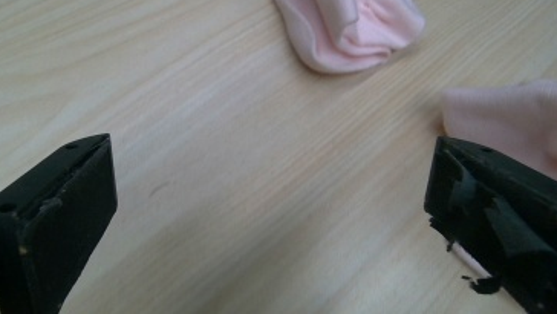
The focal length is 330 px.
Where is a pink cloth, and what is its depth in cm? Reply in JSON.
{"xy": [354, 19], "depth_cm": 14.2}
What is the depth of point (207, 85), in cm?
15.5
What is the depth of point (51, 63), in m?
0.151
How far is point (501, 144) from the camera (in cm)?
13.5
